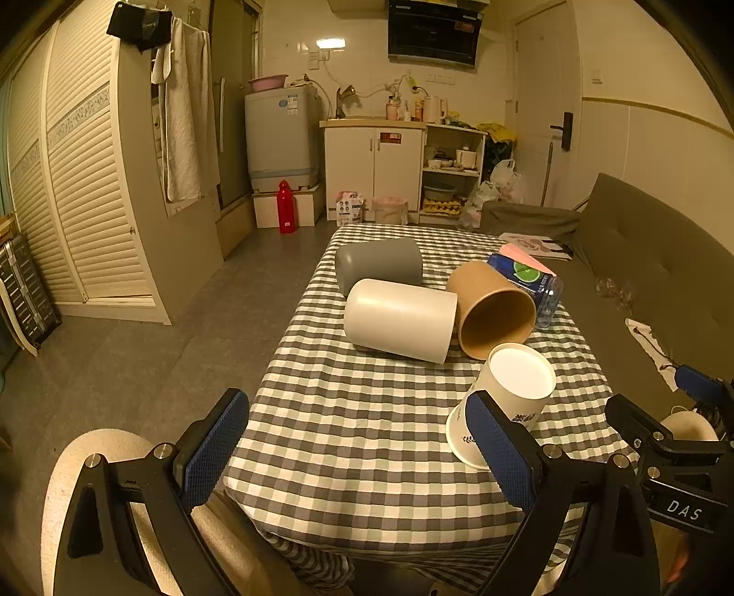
[request] Say the depth of the point at x=360, y=424.
A) 434 millimetres
B) 218 millimetres
[reply] B) 218 millimetres
[request] what depth is the point at x=154, y=403 at
A) 472 millimetres
B) 762 millimetres
[reply] B) 762 millimetres
[request] what's the gap in depth from the point at x=430, y=366 to the point at x=289, y=127
A) 676 millimetres
B) 1291 millimetres
[reply] B) 1291 millimetres
[request] What depth would a depth sensor at the camera report for the point at x=413, y=481?
A) 175 millimetres
B) 245 millimetres
[reply] A) 175 millimetres
